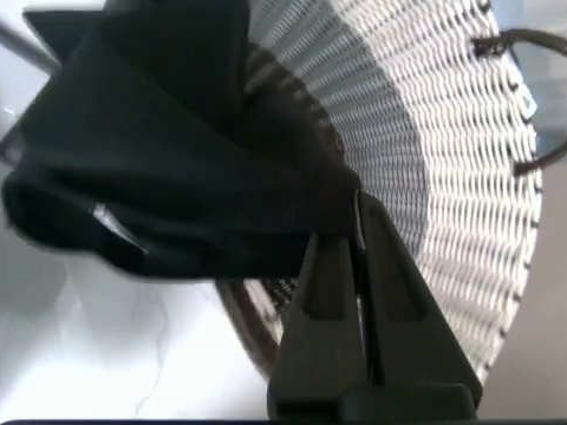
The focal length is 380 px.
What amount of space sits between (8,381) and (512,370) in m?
0.948

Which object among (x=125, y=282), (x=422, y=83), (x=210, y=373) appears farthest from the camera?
(x=210, y=373)

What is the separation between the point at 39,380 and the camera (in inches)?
23.25

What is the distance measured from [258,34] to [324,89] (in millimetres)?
111

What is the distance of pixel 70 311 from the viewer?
59.6 centimetres

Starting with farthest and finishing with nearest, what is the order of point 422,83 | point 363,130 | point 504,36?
point 363,130
point 422,83
point 504,36

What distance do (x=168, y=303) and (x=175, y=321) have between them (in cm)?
3.7

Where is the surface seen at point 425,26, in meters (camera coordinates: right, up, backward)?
(0.135, 0.177, -0.353)

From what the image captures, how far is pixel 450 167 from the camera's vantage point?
448mm

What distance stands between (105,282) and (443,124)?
1.758 feet

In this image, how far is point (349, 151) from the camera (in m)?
0.594

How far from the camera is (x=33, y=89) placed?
0.532 m

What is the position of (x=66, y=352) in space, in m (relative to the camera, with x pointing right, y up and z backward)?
(-0.324, -0.211, -0.602)

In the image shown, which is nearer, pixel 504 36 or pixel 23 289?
pixel 504 36

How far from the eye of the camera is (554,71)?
103.4cm

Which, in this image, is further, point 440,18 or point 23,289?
point 23,289

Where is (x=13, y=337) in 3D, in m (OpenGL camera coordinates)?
(-0.377, -0.175, -0.567)

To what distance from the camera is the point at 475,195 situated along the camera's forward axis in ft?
1.419

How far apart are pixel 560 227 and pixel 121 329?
3.198 feet

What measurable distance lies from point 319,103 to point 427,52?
210 mm

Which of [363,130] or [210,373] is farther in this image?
[210,373]

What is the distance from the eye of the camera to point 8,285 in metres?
0.555

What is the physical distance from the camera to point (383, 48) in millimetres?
409
